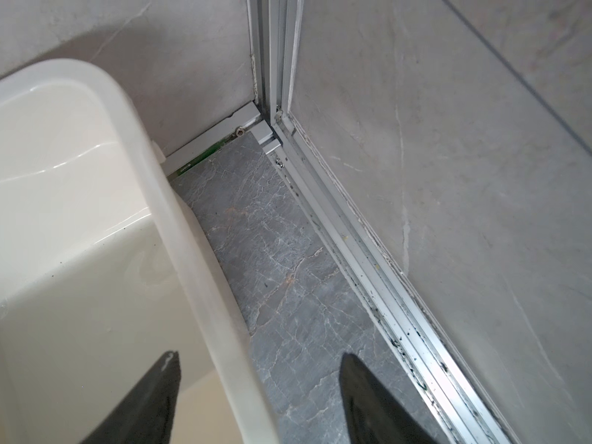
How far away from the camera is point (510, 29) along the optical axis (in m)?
0.115

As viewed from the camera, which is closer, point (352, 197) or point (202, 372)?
point (202, 372)

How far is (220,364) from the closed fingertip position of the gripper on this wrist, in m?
0.019

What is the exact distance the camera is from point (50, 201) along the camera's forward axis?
0.178 meters

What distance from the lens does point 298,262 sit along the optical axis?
27.6cm

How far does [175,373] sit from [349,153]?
0.810 ft

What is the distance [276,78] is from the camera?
0.264 metres

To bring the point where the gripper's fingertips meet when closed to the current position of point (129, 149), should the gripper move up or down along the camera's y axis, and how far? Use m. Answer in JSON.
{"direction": "up", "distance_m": 0.084}

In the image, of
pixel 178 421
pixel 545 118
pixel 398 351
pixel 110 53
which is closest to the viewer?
pixel 545 118

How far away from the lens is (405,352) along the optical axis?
291mm

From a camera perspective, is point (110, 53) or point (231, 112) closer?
point (110, 53)

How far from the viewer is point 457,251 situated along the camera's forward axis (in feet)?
0.739

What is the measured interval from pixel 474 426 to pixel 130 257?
42.5 centimetres

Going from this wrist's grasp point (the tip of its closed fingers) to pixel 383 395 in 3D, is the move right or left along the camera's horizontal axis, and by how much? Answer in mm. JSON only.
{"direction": "right", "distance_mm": 37}

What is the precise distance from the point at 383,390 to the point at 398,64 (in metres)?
0.170

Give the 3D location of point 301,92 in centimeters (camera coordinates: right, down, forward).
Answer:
(0.4, -13.3, 27.6)

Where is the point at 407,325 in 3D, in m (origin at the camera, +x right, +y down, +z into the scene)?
(0.130, 0.115, 0.318)

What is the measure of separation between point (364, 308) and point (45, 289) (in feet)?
1.155

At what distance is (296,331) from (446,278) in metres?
0.153

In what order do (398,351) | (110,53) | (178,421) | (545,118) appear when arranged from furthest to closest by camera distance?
(398,351) > (178,421) > (110,53) > (545,118)

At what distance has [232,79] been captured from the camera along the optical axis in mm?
252

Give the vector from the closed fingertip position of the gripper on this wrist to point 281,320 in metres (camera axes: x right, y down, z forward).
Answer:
(-0.005, 0.047, 0.170)

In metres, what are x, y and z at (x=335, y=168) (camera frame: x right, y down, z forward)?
(0.046, -0.063, 0.322)

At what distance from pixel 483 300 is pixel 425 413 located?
4.76 inches

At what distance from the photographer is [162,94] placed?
0.214 metres

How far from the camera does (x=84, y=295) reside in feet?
0.806

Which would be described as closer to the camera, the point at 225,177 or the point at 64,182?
the point at 64,182
